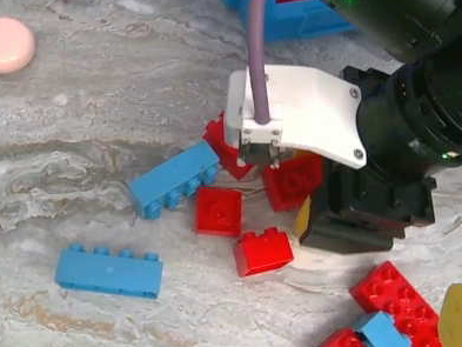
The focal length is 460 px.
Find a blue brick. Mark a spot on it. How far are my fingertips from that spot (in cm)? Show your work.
Where the fingertips would meet: pixel (210, 309), depth ≈ 9.3 cm
Blue brick: pixel (108, 272), depth ≈ 28.3 cm
Forward = object depth - fingertip depth = 28.3 - 9.3 = 19.0 cm
Right of the fingertips ≈ -6.0 cm
Down from the fingertips ≈ 4.9 cm
Straight-line distance = √(forward² + right² + down²) = √(19.0² + (-6.0)² + 4.9²) = 20.5 cm
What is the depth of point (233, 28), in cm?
41.9
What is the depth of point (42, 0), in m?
0.41
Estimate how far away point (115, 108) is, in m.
0.37
